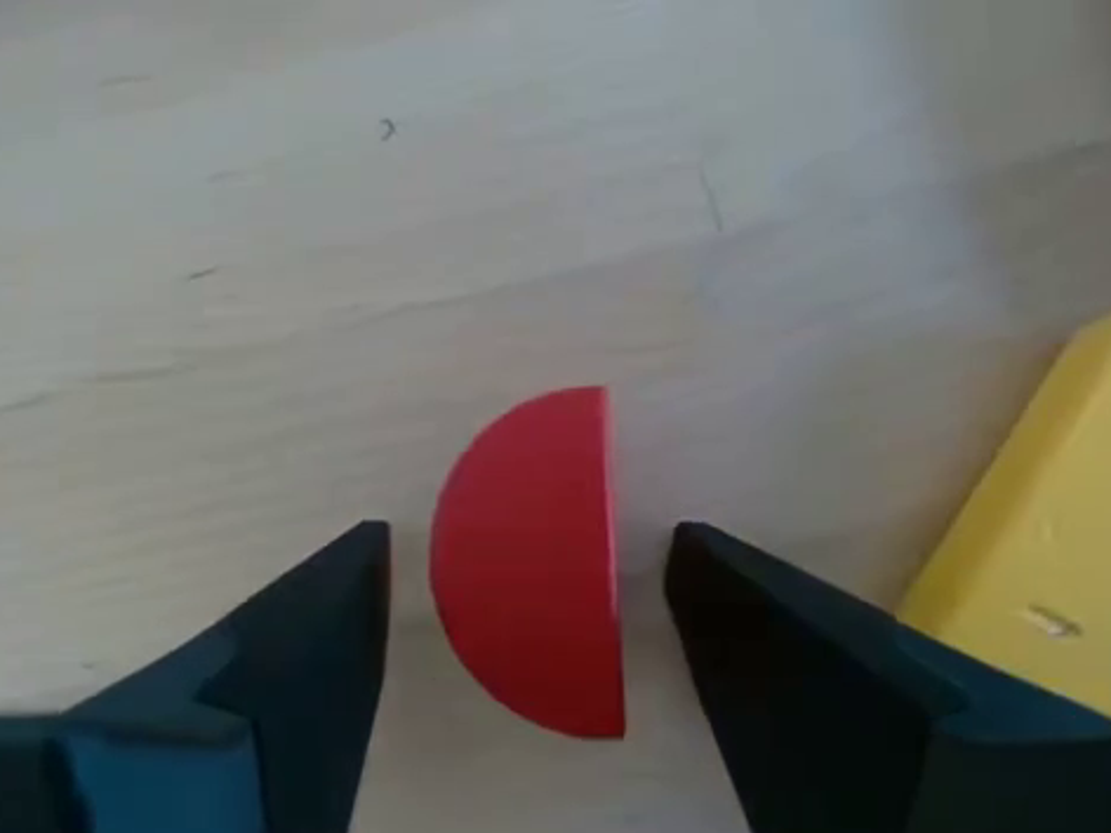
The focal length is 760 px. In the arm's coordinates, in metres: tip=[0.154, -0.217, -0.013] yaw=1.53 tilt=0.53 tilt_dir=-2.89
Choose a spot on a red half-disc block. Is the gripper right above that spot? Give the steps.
Red half-disc block: pixel (530, 565)
Where the gripper would land: (542, 545)
Offset right in the picture ≈ 0.001 m
Offset up in the picture ≈ -0.002 m
Picture right, in the arm's axes = (cos(yaw), sin(yaw)) = (cos(1.53), sin(1.53)) = (0.041, 0.999)
Picture up, in the arm's axes = (-sin(yaw), cos(yaw)) = (-0.999, 0.041)
Move = offset right * picture right + offset up * picture up = 0.001 * (0.041, 0.999) + (-0.002) * (-0.999, 0.041) = (0.002, 0.001) m
New position = tip + move = (0.154, -0.217) + (0.002, 0.001) = (0.156, -0.216) m
Distance to move = sqrt(0.002^2 + 0.001^2) = 0.002 m
Lined up (within 0.02 m)? 0.002 < 0.02, so yes
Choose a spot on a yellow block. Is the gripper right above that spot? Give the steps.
Yellow block: pixel (1083, 518)
Where the gripper would land: (542, 545)
Offset right in the picture ≈ 0.065 m
Offset up in the picture ≈ 0.004 m
Picture right, in the arm's axes = (cos(yaw), sin(yaw)) = (cos(1.53), sin(1.53)) = (0.041, 0.999)
Picture up, in the arm's axes = (-sin(yaw), cos(yaw)) = (-0.999, 0.041)
Move = offset right * picture right + offset up * picture up = 0.065 * (0.041, 0.999) + 0.004 * (-0.999, 0.041) = (-0.001, 0.065) m
New position = tip + move = (0.154, -0.217) + (-0.001, 0.065) = (0.153, -0.152) m
Distance to move = sqrt((-0.001)^2 + 0.065^2) = 0.065 m
Lined up (within 0.02 m)? 0.065 >= 0.02, so no
